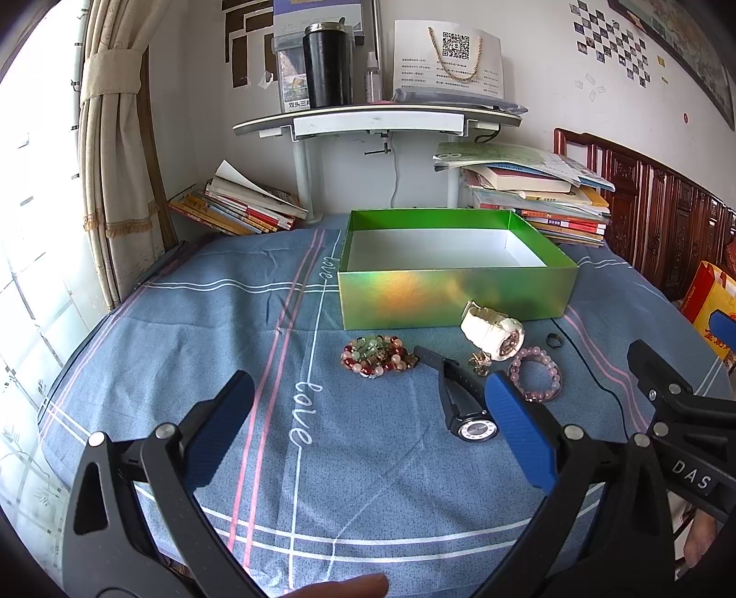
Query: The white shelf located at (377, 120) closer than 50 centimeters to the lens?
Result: Yes
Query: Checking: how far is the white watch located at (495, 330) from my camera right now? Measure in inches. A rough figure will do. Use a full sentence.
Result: The white watch located at (495, 330) is at a depth of 9 inches.
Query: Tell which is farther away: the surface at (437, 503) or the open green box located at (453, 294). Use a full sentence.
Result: Of the pair the surface at (437, 503) and the open green box located at (453, 294), the one farther out is the open green box located at (453, 294).
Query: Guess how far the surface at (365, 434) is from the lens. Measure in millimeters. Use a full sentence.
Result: The distance between the lens and the surface at (365, 434) is 200 millimeters.
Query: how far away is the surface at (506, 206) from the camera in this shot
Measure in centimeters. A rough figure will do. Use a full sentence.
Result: In camera coordinates, the surface at (506, 206) has a depth of 44 centimeters.
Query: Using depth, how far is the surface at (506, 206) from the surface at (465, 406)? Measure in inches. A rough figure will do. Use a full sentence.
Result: The distance of the surface at (506, 206) from the surface at (465, 406) is about 15 inches.
